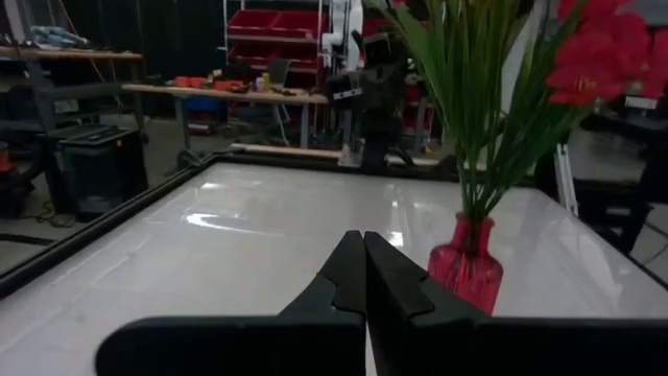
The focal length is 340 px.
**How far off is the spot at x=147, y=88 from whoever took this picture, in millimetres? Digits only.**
2965

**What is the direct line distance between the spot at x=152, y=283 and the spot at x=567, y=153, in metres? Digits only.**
0.761

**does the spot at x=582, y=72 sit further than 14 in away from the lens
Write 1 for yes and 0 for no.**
0

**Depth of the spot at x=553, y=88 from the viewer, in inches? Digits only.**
8.4

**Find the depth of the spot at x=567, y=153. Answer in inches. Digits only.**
26.8

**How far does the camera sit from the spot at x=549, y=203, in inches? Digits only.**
26.0

